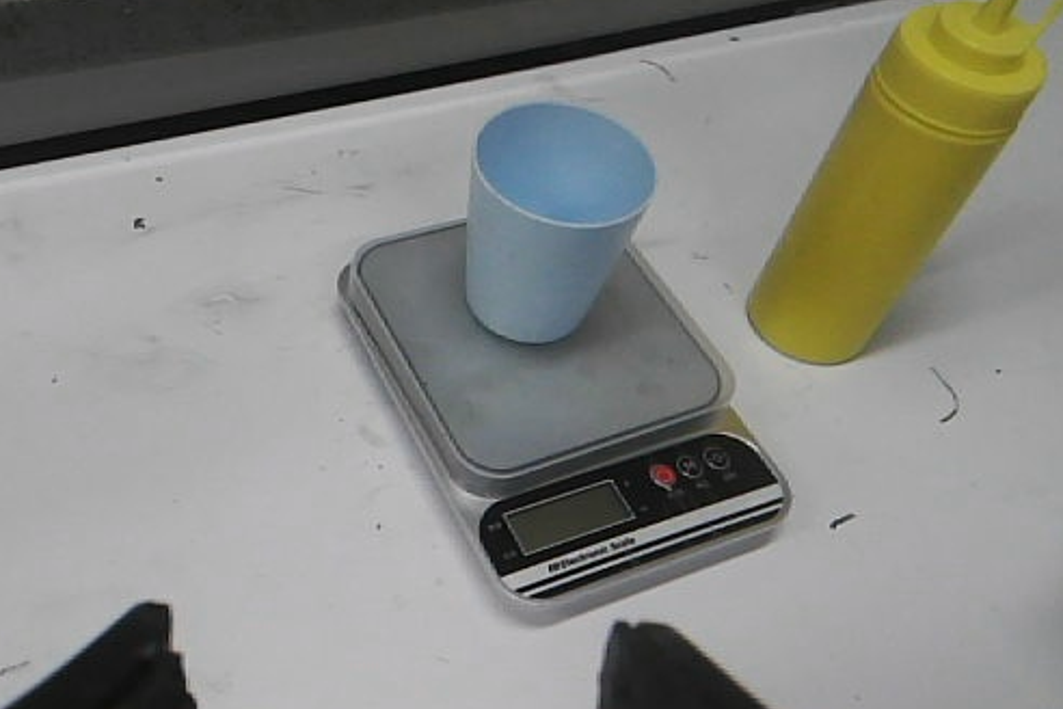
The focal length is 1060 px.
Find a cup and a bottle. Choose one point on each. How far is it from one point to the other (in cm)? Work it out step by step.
Cup: pixel (560, 193), depth ≈ 46.0 cm
Bottle: pixel (949, 89), depth ≈ 42.3 cm
Difference in the image plane ≈ 15.1 cm
Depth difference = 46.0 - 42.3 = 3.7 cm
Distance = sqrt(difference in the image plane^2 + depth difference^2) = sqrt(15.1^2 + 3.7^2) = 15.5 cm
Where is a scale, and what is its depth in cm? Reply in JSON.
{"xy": [599, 470], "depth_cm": 46.2}
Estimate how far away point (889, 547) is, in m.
0.484
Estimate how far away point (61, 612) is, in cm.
41.8
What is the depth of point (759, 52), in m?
0.706
